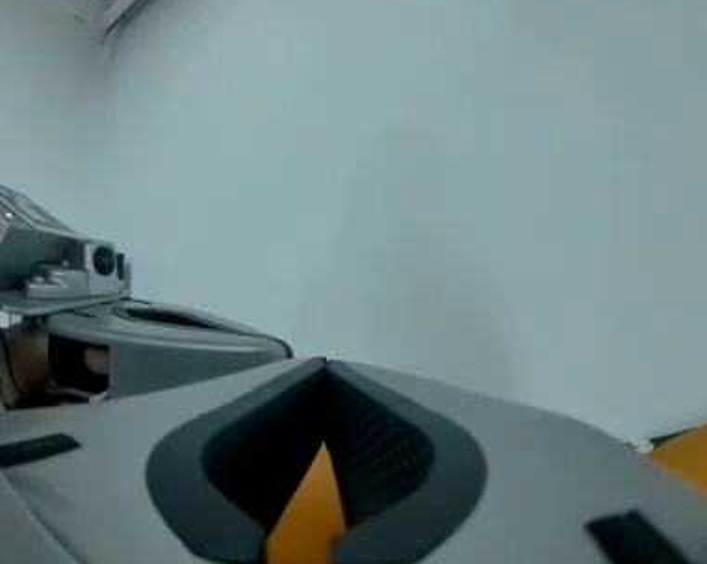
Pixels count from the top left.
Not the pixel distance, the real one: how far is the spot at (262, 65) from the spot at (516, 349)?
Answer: 39.1 in
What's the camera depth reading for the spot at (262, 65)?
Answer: 26.1 in
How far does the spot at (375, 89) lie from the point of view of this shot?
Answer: 21.8 in
